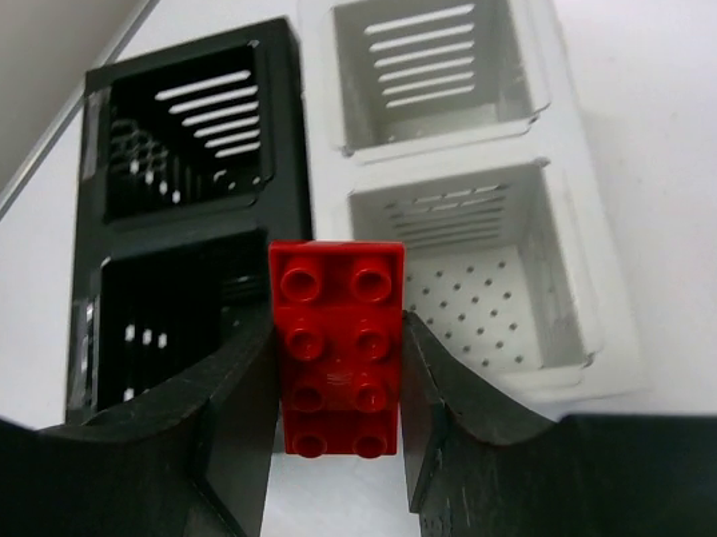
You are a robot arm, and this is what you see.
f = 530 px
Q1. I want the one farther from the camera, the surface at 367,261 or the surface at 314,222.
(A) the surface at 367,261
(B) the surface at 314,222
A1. B

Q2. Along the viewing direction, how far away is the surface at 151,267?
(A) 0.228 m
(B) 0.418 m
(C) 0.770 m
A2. A

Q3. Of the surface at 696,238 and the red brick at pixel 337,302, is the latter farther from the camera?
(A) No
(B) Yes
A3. A

